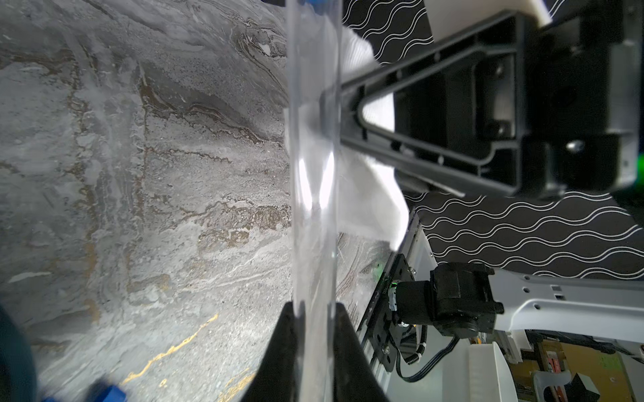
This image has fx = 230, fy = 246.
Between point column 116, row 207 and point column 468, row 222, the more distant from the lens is point column 468, row 222.
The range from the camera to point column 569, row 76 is 93 mm.
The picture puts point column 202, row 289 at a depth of 184 mm.
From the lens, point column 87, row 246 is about 142 mm away.
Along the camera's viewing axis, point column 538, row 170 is 100 mm out.
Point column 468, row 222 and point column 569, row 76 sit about 574 mm from each other.
